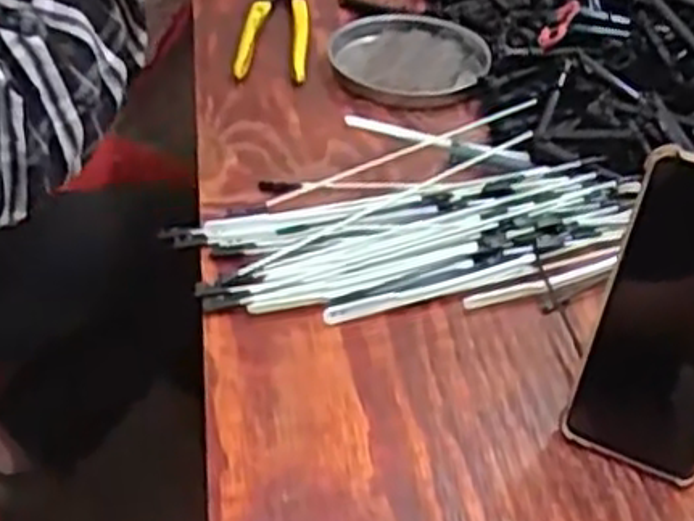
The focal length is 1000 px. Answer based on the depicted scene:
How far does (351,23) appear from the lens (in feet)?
2.90

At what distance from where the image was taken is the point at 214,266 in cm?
63.1

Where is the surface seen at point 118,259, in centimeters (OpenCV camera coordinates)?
(-21.3, 0.0, 94.8)

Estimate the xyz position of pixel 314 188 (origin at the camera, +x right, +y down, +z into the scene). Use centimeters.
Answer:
(-2.2, -4.9, 69.0)

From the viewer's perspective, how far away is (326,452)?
521mm

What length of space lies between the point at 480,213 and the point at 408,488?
0.714ft

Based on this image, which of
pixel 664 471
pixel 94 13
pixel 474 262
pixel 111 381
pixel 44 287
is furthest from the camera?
pixel 111 381

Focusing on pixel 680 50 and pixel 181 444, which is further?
pixel 181 444

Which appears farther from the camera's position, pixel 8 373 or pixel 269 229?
pixel 8 373

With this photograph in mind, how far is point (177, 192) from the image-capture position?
39.52 inches

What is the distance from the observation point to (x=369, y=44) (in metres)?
0.86

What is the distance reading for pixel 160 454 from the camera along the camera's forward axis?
120.8cm

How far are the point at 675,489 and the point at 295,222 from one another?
28.9cm

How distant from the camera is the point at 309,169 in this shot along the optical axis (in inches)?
28.35

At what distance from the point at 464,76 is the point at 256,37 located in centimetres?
18.7

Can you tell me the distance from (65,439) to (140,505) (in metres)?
0.16

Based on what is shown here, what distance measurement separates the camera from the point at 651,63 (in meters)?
0.80

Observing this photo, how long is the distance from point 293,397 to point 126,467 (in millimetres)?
726

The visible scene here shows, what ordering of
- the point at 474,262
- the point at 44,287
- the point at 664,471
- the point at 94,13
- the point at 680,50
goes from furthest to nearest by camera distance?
the point at 44,287
the point at 680,50
the point at 94,13
the point at 474,262
the point at 664,471

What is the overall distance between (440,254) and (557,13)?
1.025 ft

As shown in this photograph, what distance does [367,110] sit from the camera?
792 millimetres

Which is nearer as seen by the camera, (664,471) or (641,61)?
(664,471)

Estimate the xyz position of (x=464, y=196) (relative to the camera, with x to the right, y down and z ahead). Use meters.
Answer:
(0.079, -0.043, 0.671)
